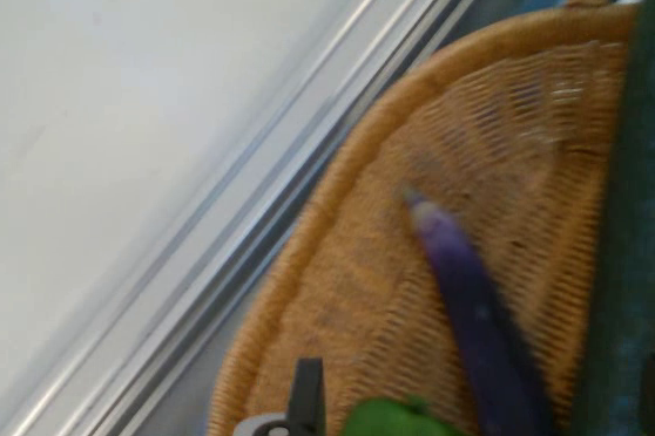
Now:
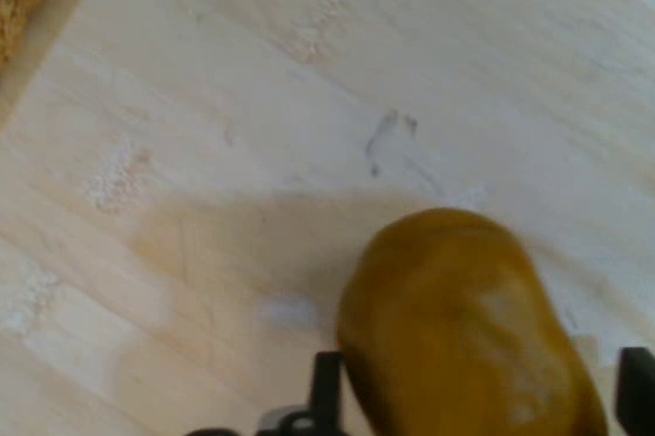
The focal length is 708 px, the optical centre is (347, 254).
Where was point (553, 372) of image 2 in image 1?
out of view
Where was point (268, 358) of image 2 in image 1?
out of view
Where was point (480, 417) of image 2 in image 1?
out of view
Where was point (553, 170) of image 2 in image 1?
out of view
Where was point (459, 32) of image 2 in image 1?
out of view
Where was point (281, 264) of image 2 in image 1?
out of view
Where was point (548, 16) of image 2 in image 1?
out of view
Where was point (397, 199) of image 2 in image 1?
out of view
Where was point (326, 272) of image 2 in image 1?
out of view
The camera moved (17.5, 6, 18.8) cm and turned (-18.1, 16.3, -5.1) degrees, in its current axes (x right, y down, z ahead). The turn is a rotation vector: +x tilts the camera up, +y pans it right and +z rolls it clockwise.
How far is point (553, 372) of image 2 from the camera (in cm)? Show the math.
Match in image 1: out of view, so can't triangulate
Estimated depth ≈ 17.5 cm
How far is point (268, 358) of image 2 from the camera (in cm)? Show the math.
Match in image 1: out of view, so can't triangulate
Estimated depth ≈ 22.7 cm
